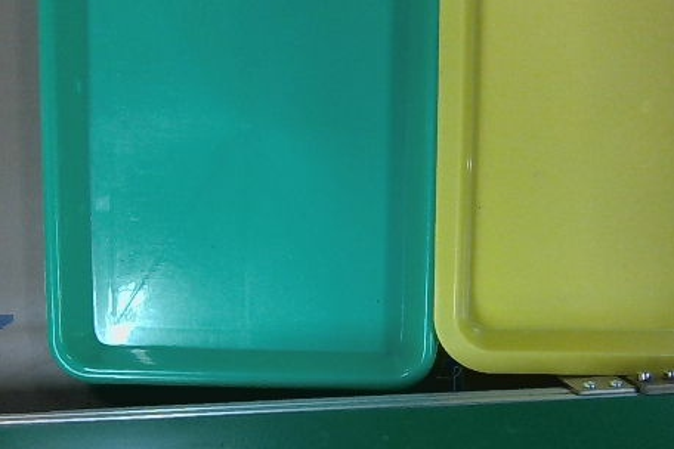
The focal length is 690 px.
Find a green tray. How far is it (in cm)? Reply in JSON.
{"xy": [238, 99], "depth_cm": 44.8}
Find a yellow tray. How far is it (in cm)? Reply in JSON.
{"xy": [620, 114], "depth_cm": 43.5}
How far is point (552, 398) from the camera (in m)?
0.390
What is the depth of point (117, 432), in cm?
40.6
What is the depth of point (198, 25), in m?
0.444
